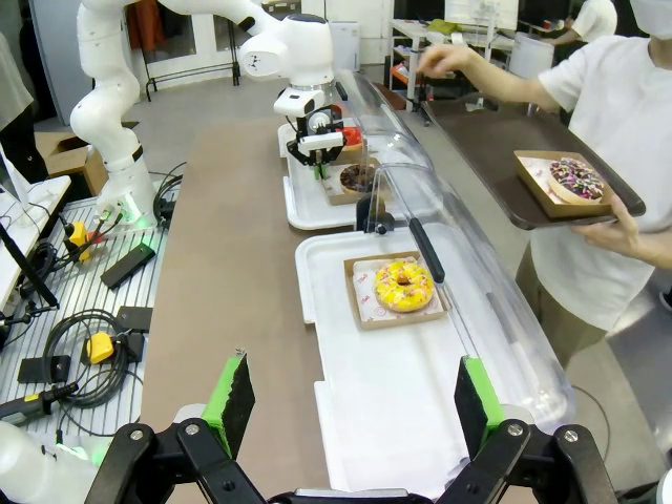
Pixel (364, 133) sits 62.4 cm from the camera.
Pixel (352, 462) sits 42.1 cm from the camera.
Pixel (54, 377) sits 61.8 cm from the camera.
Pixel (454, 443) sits 43.1 cm from the camera.
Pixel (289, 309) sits 59.9 cm from the camera.
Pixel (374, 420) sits 46.1 cm from the camera.
